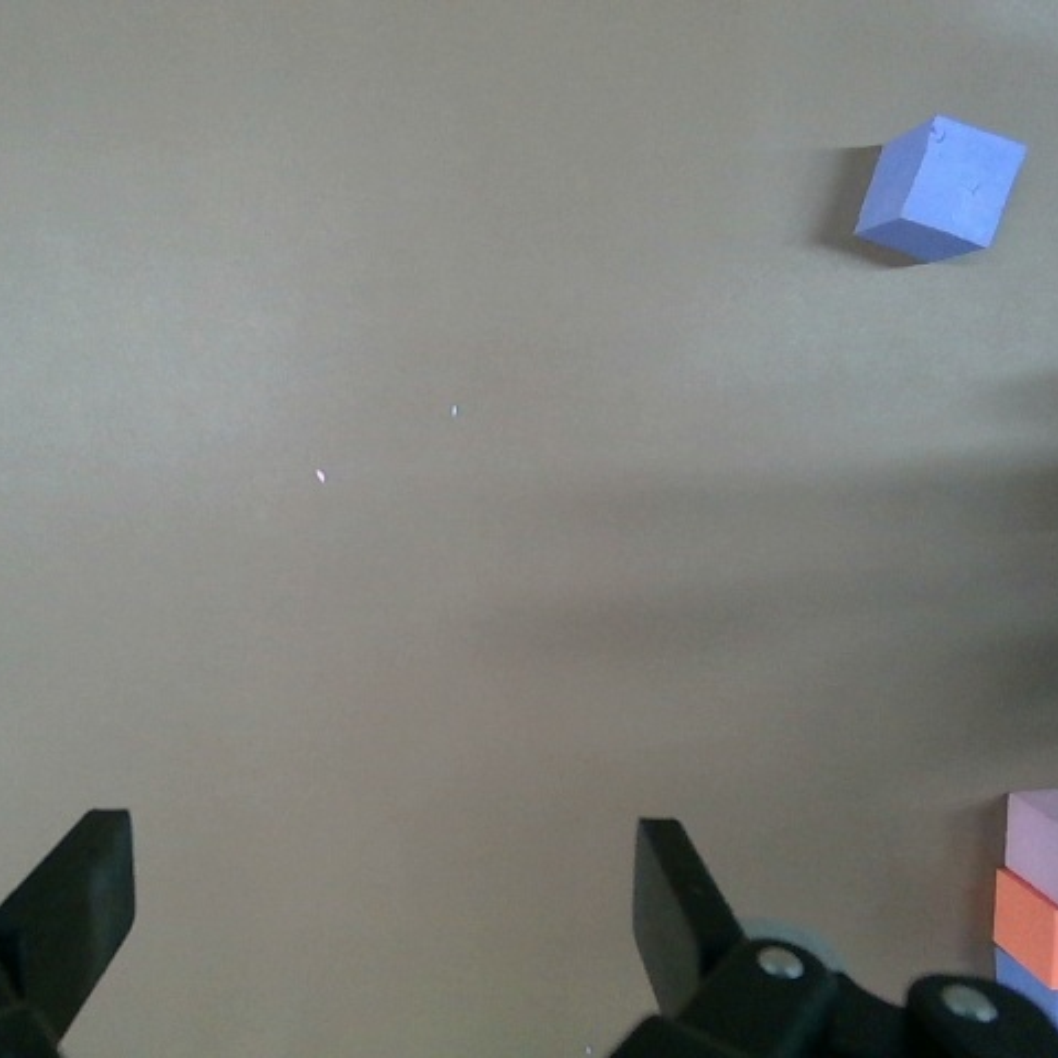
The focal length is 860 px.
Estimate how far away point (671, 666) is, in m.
0.609
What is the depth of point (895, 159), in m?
0.542
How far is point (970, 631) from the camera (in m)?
0.612
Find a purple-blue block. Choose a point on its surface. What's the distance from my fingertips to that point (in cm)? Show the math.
Where the fingertips would meet: pixel (385, 861), depth ≈ 16.4 cm
Purple-blue block: pixel (944, 177), depth ≈ 50.9 cm
Forward = object depth - fingertip depth = 50.9 - 16.4 = 34.5 cm
Right of the fingertips ≈ 31.4 cm
Down from the fingertips ≈ -28.0 cm
Total distance = √(forward² + right² + down²) = √(34.5² + 31.4² + (-28.0)²) = 54.4 cm
